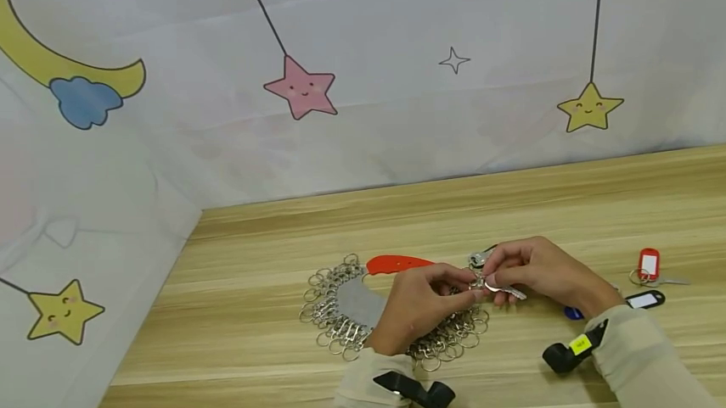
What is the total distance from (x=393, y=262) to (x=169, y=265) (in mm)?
372

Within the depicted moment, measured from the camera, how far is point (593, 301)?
39.4cm

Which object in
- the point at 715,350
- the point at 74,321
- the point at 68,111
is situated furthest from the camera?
the point at 68,111

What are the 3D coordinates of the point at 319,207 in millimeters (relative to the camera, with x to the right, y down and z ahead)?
(-71, 8, 730)

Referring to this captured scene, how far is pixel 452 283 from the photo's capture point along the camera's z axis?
506 mm

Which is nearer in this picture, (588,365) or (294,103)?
(588,365)

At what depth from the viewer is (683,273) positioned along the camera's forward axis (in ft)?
1.433

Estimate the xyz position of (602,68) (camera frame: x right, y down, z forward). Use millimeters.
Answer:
(320, -203, 536)

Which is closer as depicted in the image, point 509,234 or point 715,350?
point 715,350

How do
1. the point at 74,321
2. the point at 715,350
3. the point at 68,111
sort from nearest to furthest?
1. the point at 715,350
2. the point at 74,321
3. the point at 68,111

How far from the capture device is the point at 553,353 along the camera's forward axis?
39.0cm

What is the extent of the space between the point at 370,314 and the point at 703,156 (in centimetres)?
56.3

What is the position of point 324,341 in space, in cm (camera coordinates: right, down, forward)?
(-4.8, 19.4, 52.3)

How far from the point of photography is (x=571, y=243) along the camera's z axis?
1.720 ft

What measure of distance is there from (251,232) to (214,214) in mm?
105

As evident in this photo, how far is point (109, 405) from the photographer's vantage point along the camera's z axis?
1.810 ft

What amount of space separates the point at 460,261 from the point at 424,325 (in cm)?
13.8

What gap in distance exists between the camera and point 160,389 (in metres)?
0.545

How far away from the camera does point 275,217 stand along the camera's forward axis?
0.743m

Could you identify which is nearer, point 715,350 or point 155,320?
point 715,350

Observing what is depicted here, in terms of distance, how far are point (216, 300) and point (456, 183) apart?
16.51 inches

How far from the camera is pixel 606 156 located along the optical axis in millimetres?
639

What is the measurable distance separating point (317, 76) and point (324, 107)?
0.047 metres
